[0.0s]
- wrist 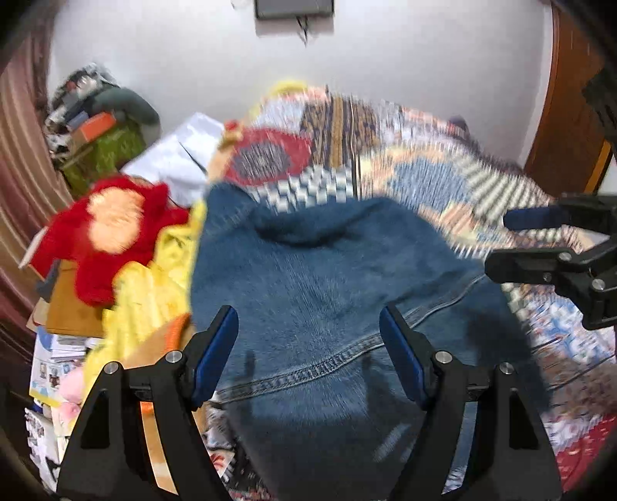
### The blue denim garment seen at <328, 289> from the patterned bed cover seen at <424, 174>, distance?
27.0 cm

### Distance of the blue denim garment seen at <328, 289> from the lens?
18.4 cm

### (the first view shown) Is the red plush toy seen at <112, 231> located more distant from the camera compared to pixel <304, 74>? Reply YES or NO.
NO

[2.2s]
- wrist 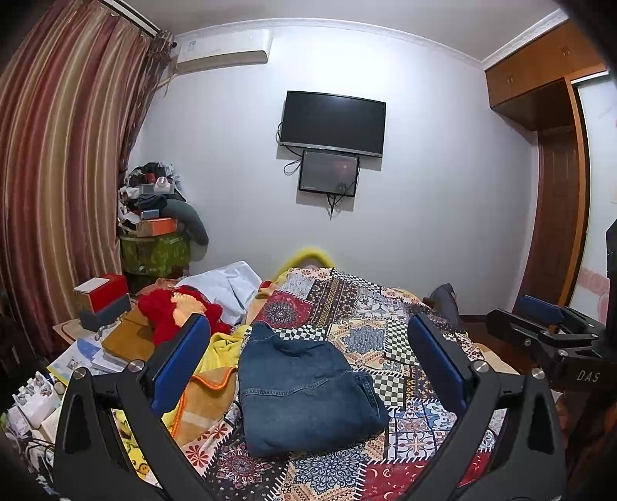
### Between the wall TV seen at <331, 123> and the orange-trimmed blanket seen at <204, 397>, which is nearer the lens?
the orange-trimmed blanket

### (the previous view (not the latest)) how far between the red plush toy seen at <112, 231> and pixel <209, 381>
39.8 cm

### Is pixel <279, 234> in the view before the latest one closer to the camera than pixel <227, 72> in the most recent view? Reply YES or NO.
YES

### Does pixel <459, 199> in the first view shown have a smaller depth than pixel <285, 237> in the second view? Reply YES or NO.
YES

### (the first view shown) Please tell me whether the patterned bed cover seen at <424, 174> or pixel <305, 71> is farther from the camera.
pixel <305, 71>

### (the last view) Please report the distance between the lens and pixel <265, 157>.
166.7 cm

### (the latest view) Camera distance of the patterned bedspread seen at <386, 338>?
62.9 cm

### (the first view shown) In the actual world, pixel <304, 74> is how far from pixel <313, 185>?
117.3 cm

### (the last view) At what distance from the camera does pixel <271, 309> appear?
80.8 cm

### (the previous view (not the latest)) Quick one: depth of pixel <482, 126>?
130.4 cm

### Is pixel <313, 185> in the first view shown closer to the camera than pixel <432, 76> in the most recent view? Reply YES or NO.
YES

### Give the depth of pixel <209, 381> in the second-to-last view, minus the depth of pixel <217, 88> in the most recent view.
-147.6 cm

